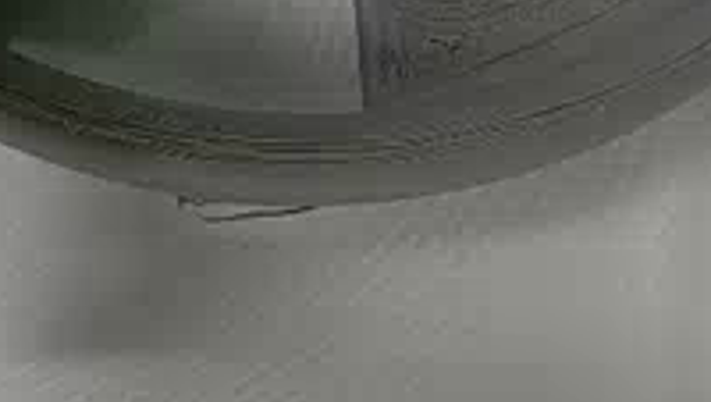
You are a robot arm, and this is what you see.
<question>Distance of the surface at (702,172) from the lens?</question>
<answer>7 in.</answer>
<question>Which object, the surface at (37,186) or the surface at (8,119), has more distance to the camera?</question>
<answer>The surface at (37,186).</answer>
<question>Need depth of the surface at (69,254) from the camera.</question>
<answer>7 in.</answer>
